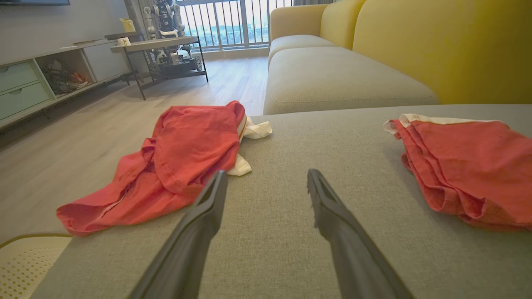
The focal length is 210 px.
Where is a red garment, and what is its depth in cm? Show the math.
Location: (163, 173)
Edges: (95, 231), (239, 103)
Span in pixels = sqrt((239 - 95)**2 + (231 - 103)**2) = 193 px
Real span ~ 26.3 cm
Depth = focal length * real span / span in pixels = 210 * 26.3 / 193 = 28.6 cm
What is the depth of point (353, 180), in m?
0.256
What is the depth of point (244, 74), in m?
2.252
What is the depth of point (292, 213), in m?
0.226
